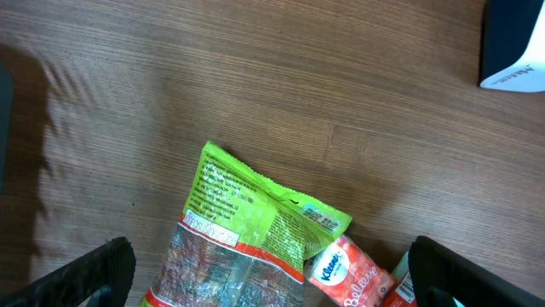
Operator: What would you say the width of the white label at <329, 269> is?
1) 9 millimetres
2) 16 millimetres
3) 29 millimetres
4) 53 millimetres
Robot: 3
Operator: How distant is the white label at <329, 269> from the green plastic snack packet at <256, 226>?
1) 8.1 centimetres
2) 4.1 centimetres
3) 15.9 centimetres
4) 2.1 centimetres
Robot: 1
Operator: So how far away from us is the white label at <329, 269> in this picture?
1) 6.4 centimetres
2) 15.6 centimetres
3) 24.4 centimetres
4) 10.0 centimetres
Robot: 3
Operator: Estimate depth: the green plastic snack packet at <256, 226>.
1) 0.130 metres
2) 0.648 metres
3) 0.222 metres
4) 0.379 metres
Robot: 3
